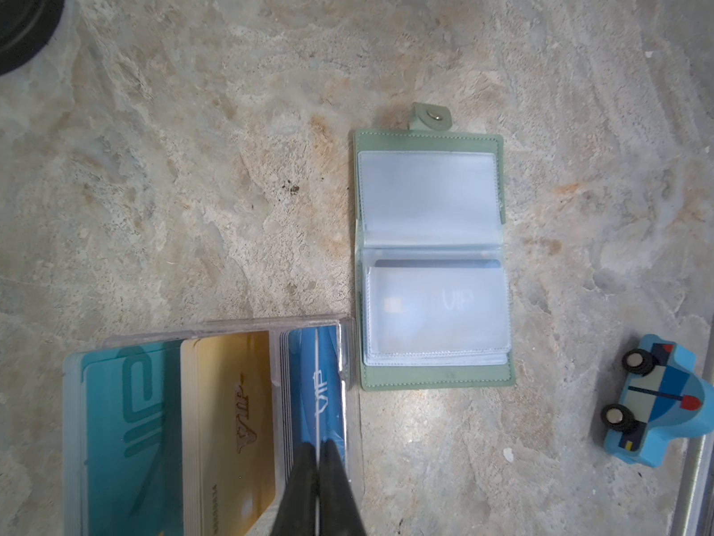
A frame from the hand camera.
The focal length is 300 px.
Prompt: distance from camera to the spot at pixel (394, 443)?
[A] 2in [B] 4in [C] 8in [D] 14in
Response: [C] 8in

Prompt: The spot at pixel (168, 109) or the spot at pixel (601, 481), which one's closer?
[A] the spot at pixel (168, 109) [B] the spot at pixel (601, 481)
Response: [A] the spot at pixel (168, 109)

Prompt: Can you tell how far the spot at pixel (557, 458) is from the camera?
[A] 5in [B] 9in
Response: [B] 9in

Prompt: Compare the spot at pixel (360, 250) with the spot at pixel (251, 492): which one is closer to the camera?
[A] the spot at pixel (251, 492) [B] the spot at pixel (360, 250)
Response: [A] the spot at pixel (251, 492)

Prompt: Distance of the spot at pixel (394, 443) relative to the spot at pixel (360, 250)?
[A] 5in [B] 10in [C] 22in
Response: [A] 5in

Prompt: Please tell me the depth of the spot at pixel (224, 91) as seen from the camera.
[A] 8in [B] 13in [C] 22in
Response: [A] 8in

